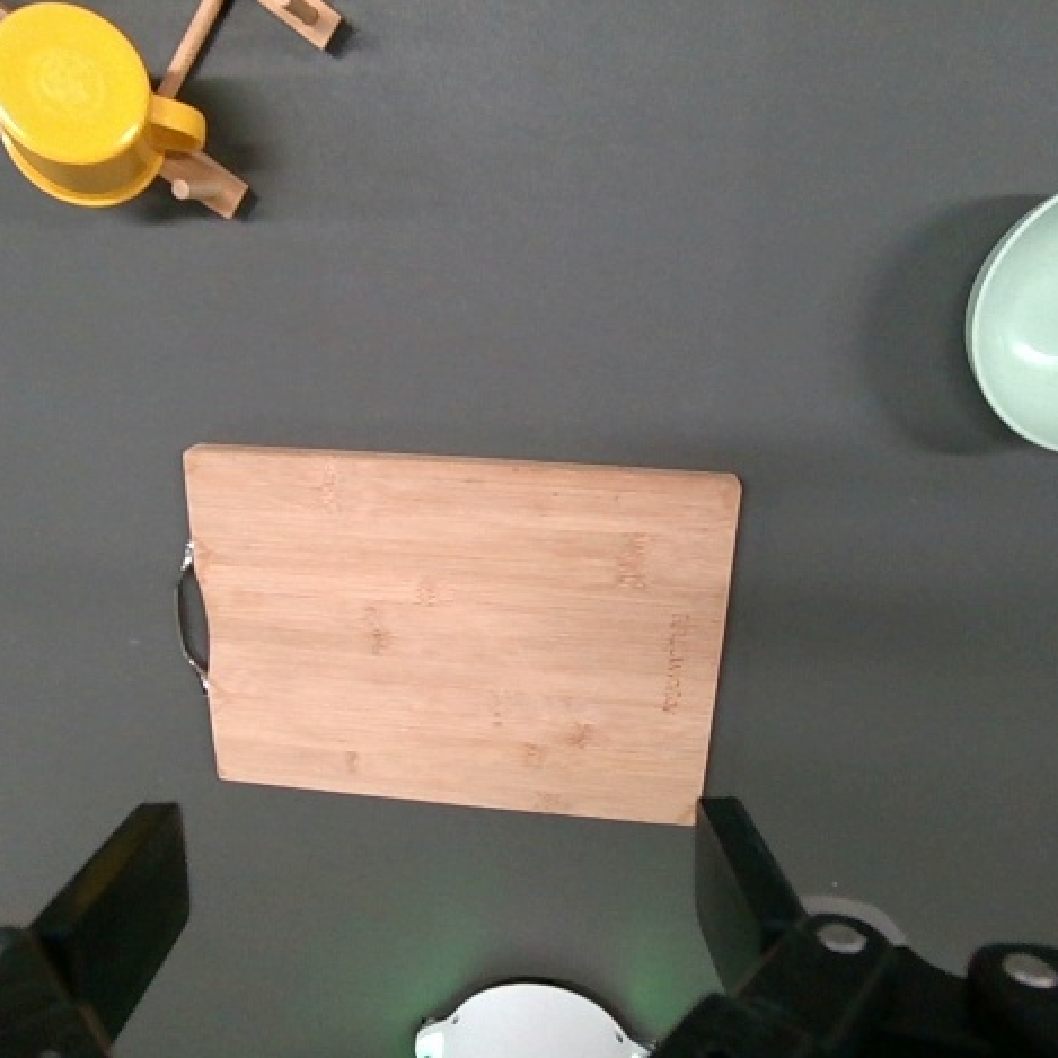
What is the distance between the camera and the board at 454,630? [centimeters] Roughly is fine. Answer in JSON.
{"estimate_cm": 54}
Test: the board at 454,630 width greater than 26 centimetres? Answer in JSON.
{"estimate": true}
